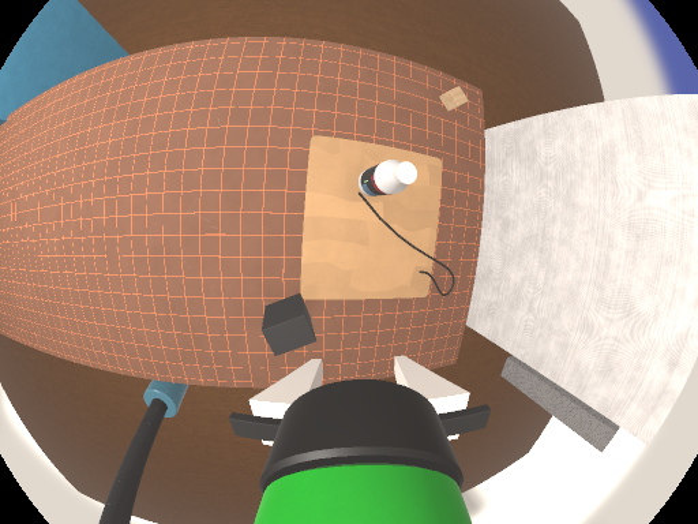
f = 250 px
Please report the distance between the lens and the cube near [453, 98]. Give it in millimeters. About 399 millimeters
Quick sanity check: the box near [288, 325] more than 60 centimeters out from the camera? Nope
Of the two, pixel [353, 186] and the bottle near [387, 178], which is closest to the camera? The bottle near [387, 178]
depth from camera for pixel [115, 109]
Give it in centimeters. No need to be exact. About 26 centimeters
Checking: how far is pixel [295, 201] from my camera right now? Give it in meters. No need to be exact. About 0.40 meters
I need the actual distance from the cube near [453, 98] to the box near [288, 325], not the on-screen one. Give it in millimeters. About 522 millimeters
